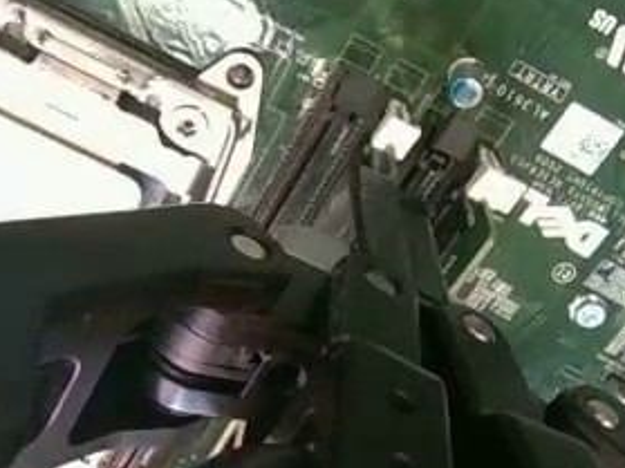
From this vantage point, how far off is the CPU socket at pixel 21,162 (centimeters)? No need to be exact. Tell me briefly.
Approximately 18 centimeters.
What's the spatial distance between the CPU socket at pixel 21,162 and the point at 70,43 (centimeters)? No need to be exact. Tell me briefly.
Just about 3 centimeters.
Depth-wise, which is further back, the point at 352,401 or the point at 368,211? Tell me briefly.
That's the point at 368,211.
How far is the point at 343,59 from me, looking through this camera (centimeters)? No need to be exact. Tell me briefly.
Close to 17 centimeters.
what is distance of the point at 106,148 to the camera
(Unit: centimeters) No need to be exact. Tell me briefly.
18 centimeters or so.
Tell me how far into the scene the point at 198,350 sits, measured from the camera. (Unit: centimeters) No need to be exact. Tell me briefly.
Approximately 11 centimeters.
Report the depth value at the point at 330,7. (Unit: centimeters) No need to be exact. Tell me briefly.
Its depth is about 17 centimeters.
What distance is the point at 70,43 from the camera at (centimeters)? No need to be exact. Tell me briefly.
It's roughly 17 centimeters from the lens.
